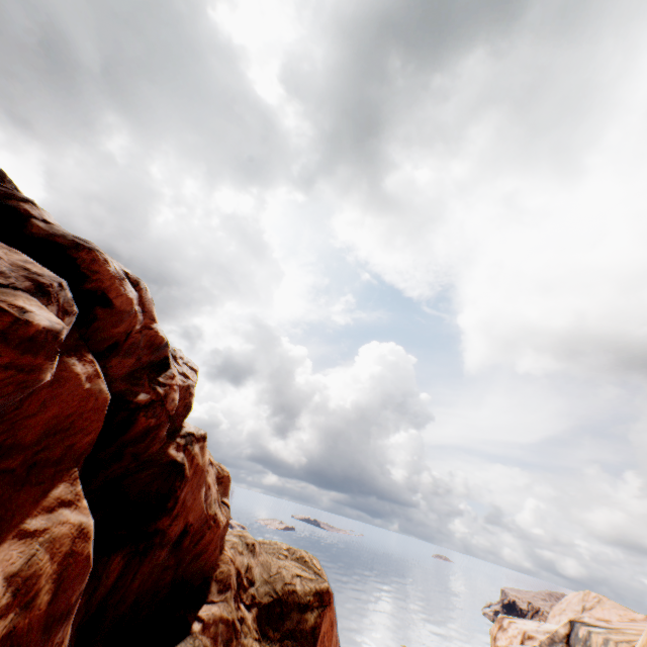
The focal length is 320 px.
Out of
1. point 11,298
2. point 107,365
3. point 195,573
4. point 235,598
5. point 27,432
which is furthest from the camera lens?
point 235,598

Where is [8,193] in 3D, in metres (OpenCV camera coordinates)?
(-6.91, -2.85, 7.10)

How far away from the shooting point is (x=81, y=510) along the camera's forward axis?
6.95m

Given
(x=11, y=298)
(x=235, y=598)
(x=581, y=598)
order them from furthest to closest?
(x=581, y=598)
(x=235, y=598)
(x=11, y=298)

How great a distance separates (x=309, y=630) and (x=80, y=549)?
14207mm

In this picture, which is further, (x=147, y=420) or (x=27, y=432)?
(x=147, y=420)

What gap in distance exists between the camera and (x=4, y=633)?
479 cm

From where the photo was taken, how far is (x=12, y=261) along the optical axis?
211 inches

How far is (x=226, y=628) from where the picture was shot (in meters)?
12.5

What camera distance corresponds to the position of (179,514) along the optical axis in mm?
12195

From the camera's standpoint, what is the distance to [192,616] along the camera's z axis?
38.8 feet

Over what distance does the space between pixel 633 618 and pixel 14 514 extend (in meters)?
35.1

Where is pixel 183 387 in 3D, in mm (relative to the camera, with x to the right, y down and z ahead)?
(-5904, 2707, 13641)

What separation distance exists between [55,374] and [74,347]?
821 millimetres

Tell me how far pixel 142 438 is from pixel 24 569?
17.8 feet

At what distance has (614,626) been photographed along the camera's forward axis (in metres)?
20.6

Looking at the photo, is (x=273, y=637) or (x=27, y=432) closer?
(x=27, y=432)

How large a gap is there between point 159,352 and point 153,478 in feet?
14.3

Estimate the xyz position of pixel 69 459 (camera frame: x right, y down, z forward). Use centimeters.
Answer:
(-573, 306, 729)

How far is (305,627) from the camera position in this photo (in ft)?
51.1

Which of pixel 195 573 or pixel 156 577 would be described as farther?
pixel 195 573

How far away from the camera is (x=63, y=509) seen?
653 centimetres

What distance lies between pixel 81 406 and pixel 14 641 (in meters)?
3.72
